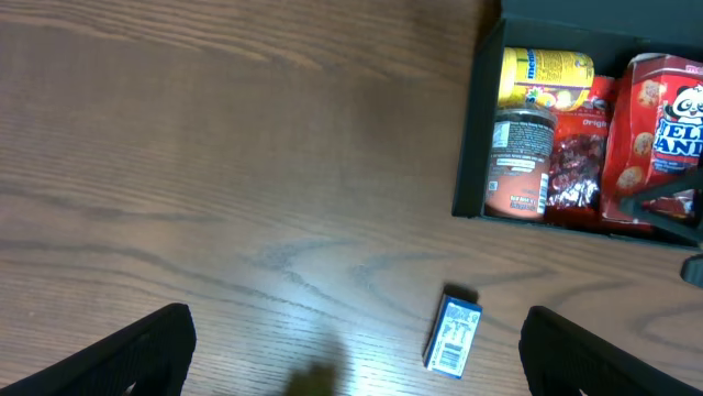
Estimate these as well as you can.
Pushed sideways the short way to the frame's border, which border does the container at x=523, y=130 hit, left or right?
right
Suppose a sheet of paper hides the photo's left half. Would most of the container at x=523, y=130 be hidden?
no
